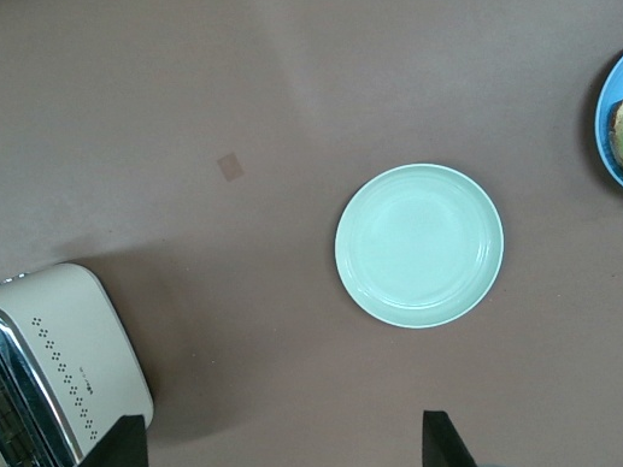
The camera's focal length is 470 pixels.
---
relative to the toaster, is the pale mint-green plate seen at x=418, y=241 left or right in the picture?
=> Right
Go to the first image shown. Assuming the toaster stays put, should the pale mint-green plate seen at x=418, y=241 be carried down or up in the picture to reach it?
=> Down
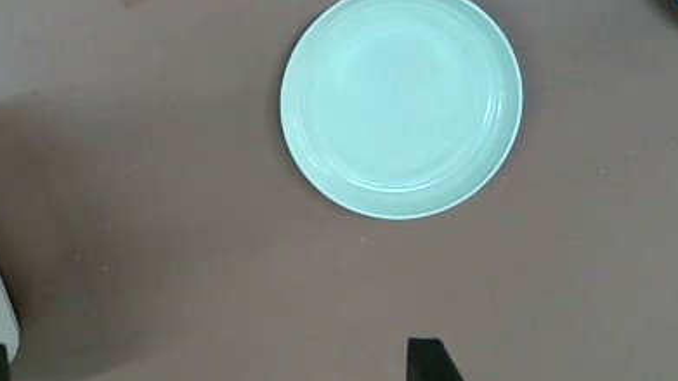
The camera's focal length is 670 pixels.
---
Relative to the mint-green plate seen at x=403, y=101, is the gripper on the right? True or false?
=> False
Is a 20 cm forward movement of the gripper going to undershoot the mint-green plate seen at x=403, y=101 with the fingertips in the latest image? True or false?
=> True
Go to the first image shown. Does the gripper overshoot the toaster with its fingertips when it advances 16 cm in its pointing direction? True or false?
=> False
